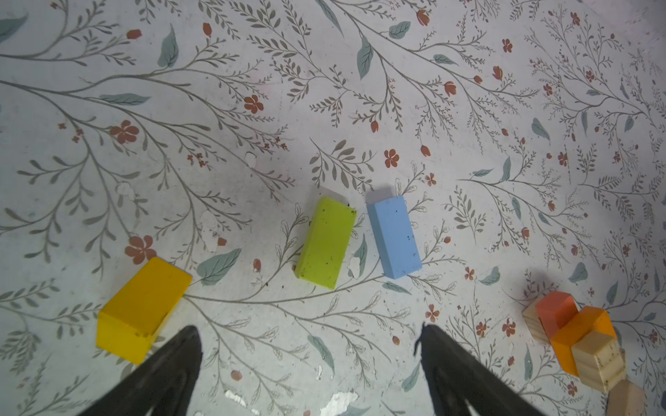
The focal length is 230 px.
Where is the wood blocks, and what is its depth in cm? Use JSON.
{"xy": [326, 243], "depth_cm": 17.6}
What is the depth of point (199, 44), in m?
0.181
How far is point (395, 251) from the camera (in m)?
0.191
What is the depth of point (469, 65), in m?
0.255
